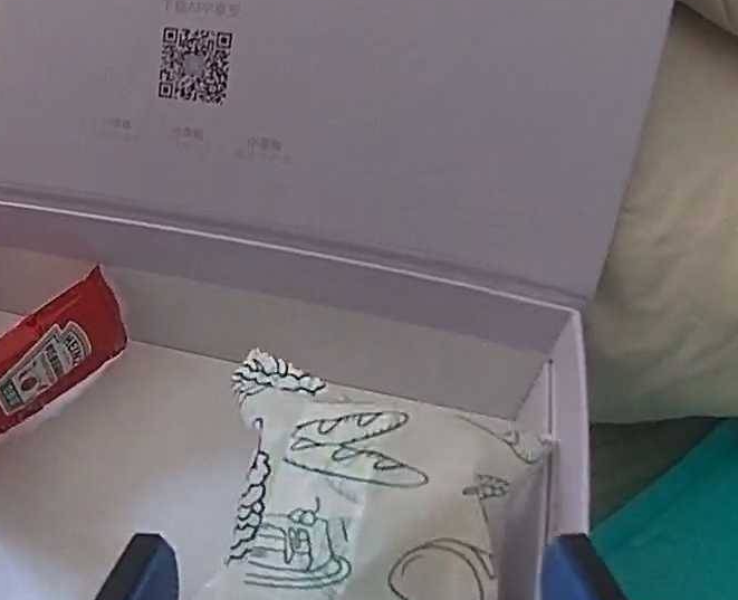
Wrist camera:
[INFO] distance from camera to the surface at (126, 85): 0.167 m
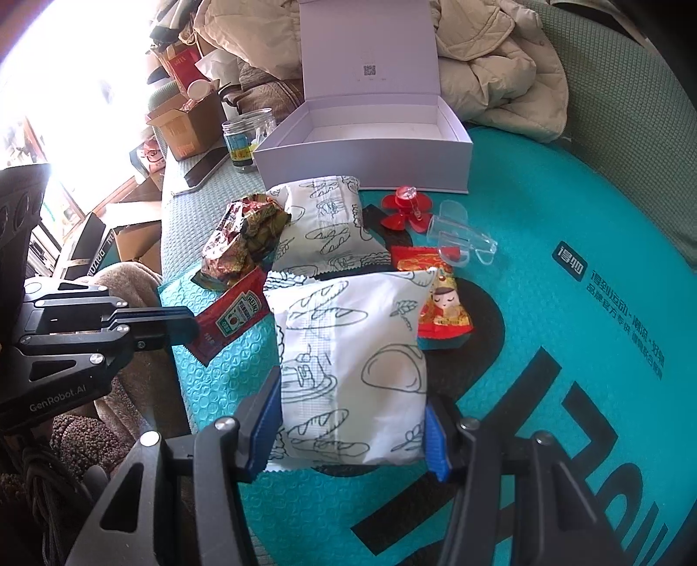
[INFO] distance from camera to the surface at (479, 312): 0.176 m
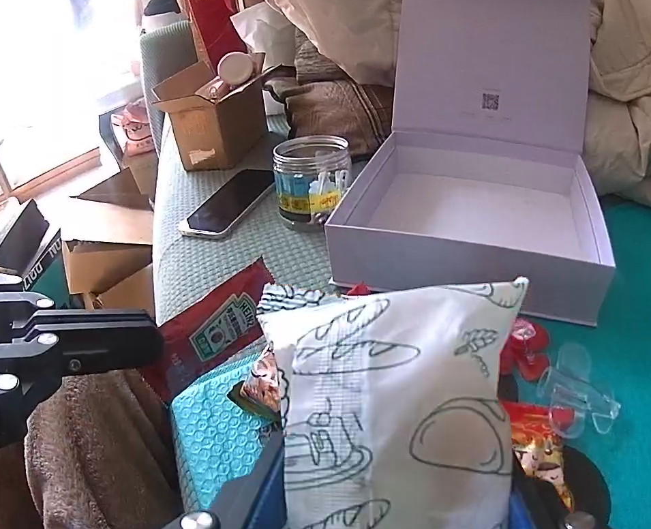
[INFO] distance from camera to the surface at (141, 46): 1.063 m
